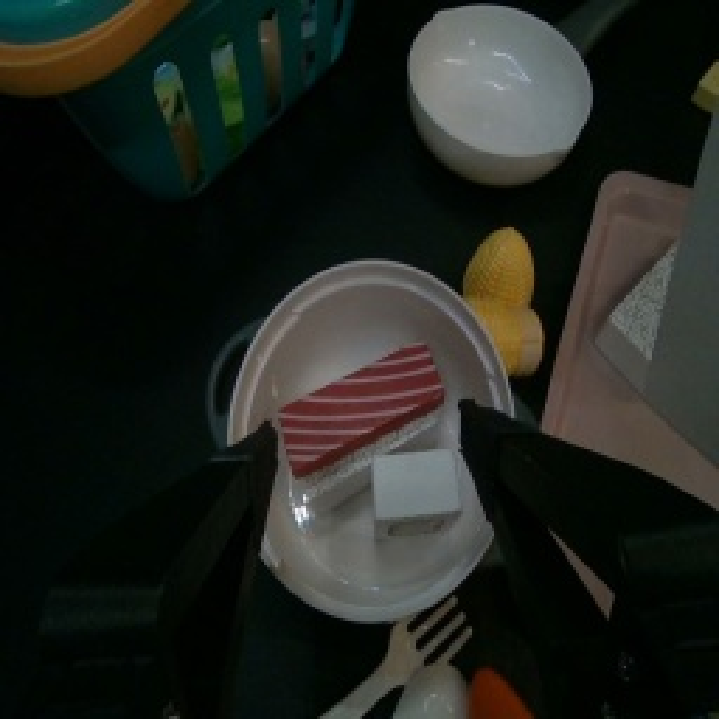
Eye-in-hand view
Q1. Camera distance of the white bowl near (506, 88)? A rough figure will do. Say it as you would aloud.
A1. Thirty centimetres.

Q2. Where in the image can you see the red-striped slice?
A2. (360, 403)

Q3. Where in the image can you see a white cube?
A3. (417, 492)

